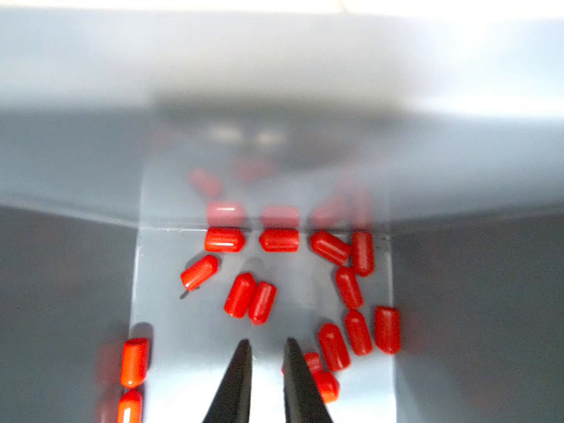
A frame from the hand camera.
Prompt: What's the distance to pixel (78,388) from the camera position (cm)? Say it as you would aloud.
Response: nine centimetres

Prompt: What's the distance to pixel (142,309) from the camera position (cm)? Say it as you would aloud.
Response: thirteen centimetres

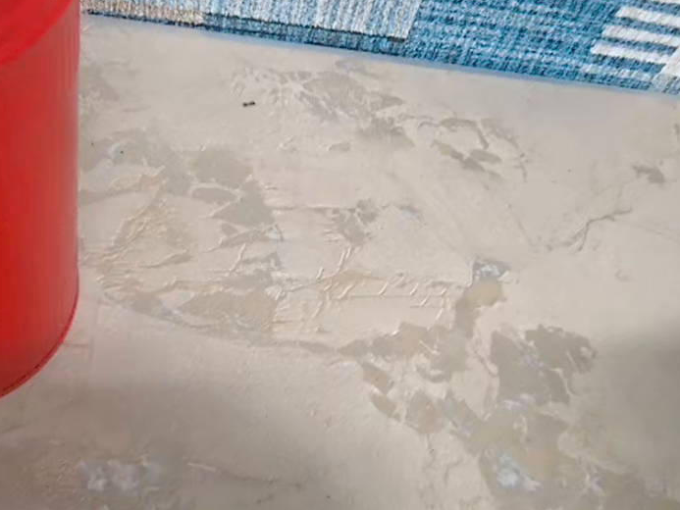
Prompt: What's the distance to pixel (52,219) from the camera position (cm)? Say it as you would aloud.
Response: nineteen centimetres

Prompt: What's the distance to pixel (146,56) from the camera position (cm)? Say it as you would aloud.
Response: thirty-five centimetres

